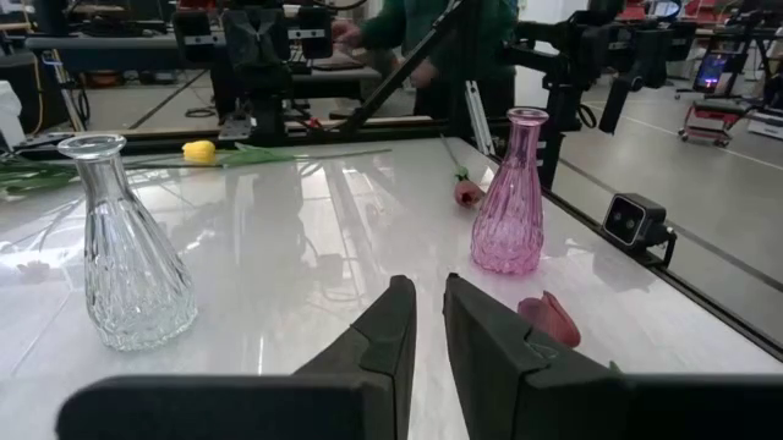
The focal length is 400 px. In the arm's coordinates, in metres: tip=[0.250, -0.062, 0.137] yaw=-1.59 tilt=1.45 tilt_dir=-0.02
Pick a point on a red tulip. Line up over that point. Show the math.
Red tulip: pixel (542, 311)
Spot straight below the gripper: below the picture
Error right in the picture ≈ 0.096 m
Error up in the picture ≈ 0.134 m
Picture right, in the arm's axes = (cos(yaw), sin(yaw)) = (cos(-1.59), sin(-1.59)) = (-0.019, -1.000)
Picture up, in the arm's axes = (-sin(yaw), cos(yaw)) = (1.000, -0.019)
Move = error right * picture right + error up * picture up = 0.096 * (-0.019, -1.000) + 0.134 * (1.000, -0.019) = (0.132, -0.099) m
Goal = tip + move = (0.250, -0.062) + (0.132, -0.099) = (0.382, -0.161) m
Distance to move = sqrt(0.132^2 + (-0.099)^2) = 0.165 m
Lined up already (within 0.02 m)? 0.165 >= 0.02, so no
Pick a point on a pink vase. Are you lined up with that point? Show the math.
Pink vase: pixel (507, 243)
Spot straight below the gripper: below the picture
Error right in the picture ≈ 0.096 m
Error up in the picture ≈ 0.232 m
Picture right, in the arm's axes = (cos(yaw), sin(yaw)) = (cos(-1.59), sin(-1.59)) = (-0.019, -1.000)
Picture up, in the arm's axes = (-sin(yaw), cos(yaw)) = (1.000, -0.019)
Move = error right * picture right + error up * picture up = 0.096 * (-0.019, -1.000) + 0.232 * (1.000, -0.019) = (0.230, -0.100) m
Goal = tip + move = (0.250, -0.062) + (0.230, -0.100) = (0.480, -0.162) m
Distance to move = sqrt(0.230^2 + (-0.100)^2) = 0.251 m
Lined up (within 0.02 m)? 0.251 >= 0.02, so no
